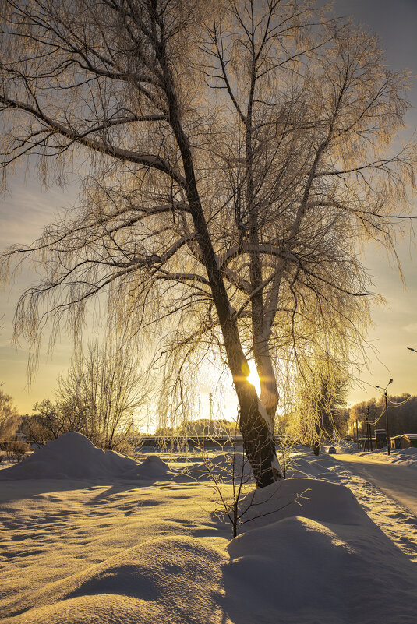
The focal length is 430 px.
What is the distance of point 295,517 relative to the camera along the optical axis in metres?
3.87

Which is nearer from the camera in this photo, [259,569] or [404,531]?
[259,569]

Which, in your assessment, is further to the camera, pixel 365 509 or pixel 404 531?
pixel 365 509

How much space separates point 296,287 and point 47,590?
4.67 m

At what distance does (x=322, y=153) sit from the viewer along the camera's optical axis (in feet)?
23.3

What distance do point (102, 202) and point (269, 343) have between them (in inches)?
124

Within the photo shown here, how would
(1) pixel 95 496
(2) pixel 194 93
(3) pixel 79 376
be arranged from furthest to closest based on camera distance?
(3) pixel 79 376 > (1) pixel 95 496 > (2) pixel 194 93

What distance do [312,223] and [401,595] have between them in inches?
182

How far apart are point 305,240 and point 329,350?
179cm

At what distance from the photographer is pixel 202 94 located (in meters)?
6.70

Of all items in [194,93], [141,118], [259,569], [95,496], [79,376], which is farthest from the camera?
[79,376]

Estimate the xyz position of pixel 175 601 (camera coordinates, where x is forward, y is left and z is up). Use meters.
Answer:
(2.51, 0.19, -1.67)

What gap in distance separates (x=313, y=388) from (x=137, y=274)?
3100 mm

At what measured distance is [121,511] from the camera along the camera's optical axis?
20.2 feet

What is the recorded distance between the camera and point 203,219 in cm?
548

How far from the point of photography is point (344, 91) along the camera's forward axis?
744 cm

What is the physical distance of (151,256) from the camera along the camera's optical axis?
5.54m

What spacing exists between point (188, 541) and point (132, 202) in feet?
12.8

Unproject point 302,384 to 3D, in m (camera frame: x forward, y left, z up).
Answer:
(6.40, -1.38, -1.07)

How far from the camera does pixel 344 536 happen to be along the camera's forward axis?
371 cm

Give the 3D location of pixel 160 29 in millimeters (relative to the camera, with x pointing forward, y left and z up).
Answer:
(5105, 568, 3325)

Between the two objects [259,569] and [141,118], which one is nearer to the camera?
[259,569]

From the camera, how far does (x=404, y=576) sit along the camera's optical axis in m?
3.09
